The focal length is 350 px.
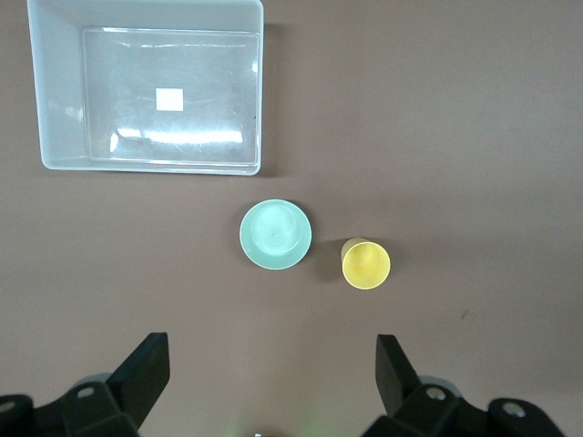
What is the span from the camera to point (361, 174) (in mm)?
615

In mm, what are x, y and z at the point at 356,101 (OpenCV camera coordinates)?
(105, -204, 594)

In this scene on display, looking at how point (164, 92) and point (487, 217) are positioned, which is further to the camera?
point (487, 217)

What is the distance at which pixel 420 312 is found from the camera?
2.163 ft

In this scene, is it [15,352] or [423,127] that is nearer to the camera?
[423,127]

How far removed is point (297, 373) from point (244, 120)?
0.48 m

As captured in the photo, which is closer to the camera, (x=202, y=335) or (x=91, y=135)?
(x=91, y=135)

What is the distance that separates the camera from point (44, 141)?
517mm

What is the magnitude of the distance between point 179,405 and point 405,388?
703 millimetres

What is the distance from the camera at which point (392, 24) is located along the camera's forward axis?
57.4cm

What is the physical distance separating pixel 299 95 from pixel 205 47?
0.17 m

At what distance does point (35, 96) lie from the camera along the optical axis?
1.936ft

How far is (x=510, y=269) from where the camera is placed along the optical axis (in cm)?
64.6

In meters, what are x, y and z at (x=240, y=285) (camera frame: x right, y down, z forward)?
(-0.100, 0.116, 0.649)

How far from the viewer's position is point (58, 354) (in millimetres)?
669

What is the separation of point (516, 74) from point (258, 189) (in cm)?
47.9

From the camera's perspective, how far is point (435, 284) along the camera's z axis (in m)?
0.65

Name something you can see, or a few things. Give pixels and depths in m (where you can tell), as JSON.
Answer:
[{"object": "yellow cup", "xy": [365, 261], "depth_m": 0.605}, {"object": "mint-green bowl", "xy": [275, 234], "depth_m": 0.633}, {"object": "clear box", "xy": [55, 100]}]
